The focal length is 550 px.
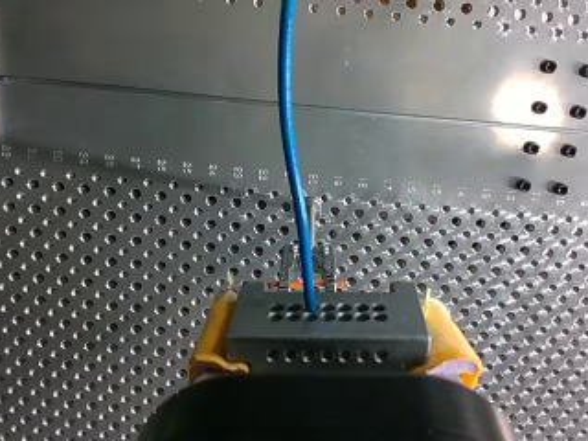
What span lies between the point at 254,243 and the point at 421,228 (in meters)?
0.138

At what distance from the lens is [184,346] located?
19.10 inches

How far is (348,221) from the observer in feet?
1.474

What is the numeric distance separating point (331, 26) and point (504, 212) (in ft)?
0.655

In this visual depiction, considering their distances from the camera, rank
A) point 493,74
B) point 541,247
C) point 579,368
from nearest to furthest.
point 493,74, point 541,247, point 579,368

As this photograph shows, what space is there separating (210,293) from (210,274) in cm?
1.9

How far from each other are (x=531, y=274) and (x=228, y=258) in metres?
0.255

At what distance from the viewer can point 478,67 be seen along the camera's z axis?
413 millimetres

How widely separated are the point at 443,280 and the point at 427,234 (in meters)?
0.044

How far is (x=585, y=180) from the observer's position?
433mm

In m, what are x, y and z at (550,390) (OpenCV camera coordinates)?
(0.232, 0.154, 0.489)

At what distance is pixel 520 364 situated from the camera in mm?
481

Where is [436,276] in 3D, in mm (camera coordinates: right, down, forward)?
(121, 48, 463)

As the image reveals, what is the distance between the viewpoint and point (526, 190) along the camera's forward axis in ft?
1.417

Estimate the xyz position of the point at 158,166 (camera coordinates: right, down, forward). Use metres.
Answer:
(-0.106, -0.042, 0.442)

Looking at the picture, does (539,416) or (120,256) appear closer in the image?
(120,256)

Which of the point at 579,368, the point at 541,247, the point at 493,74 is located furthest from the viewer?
the point at 579,368

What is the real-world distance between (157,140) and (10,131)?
4.39 inches

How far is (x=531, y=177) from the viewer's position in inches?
17.09

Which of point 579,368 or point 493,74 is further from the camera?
point 579,368

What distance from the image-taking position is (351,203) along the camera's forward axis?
0.445 meters

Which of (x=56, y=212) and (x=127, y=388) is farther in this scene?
(x=127, y=388)

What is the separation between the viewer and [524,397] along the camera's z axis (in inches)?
19.27
